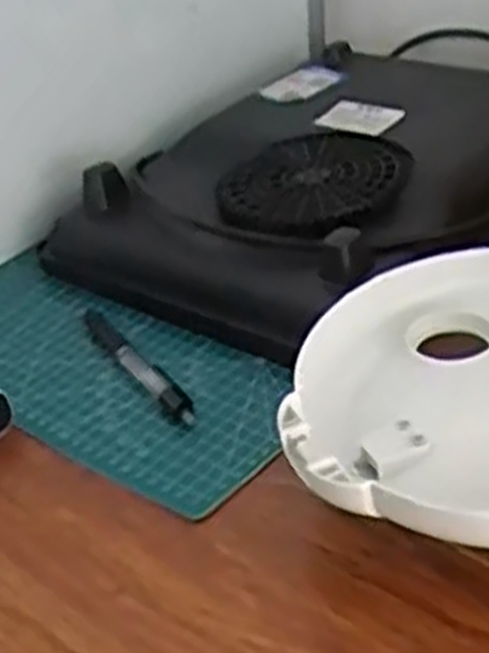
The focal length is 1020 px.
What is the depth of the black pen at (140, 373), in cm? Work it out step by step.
Opposite edges: (84, 311), (194, 422)
Actual size across the line of sight ~ 8.9 cm
Size in the image = sqrt((194 - 84)**2 + (422 - 311)**2) = 156 px
Distance from the camera = focal length * actual size / size in the image = 1020 * 8.9 / 156 = 58.2 cm
